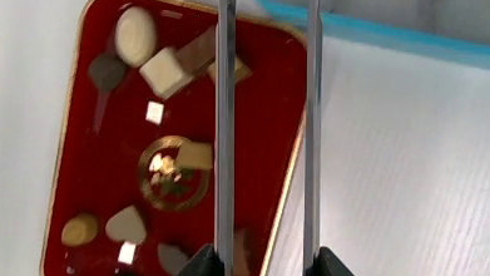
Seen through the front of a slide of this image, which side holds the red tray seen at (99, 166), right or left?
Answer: left
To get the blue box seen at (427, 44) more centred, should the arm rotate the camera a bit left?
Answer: no
